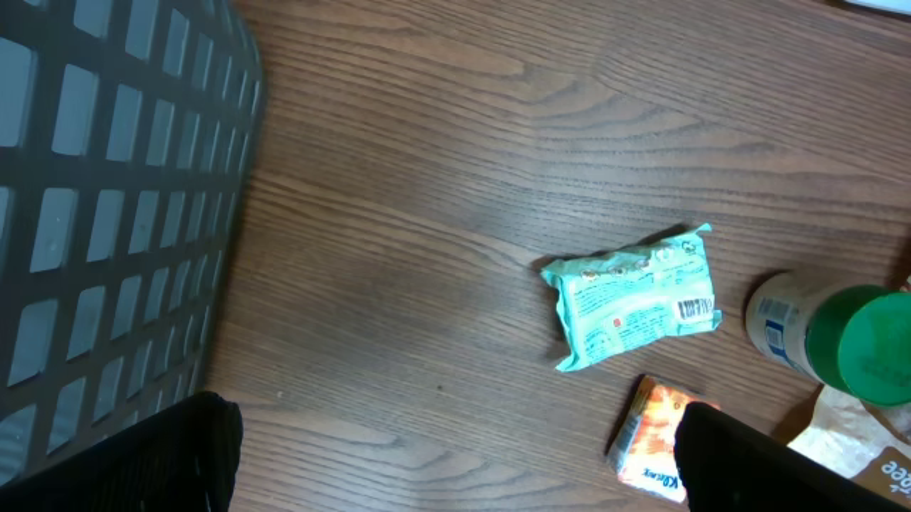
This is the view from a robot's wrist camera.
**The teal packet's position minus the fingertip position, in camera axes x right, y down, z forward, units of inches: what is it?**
(4.8, -0.4, 8.5)

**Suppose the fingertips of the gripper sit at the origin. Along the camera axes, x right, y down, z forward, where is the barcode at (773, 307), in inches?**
(8.4, 0.0, 8.3)

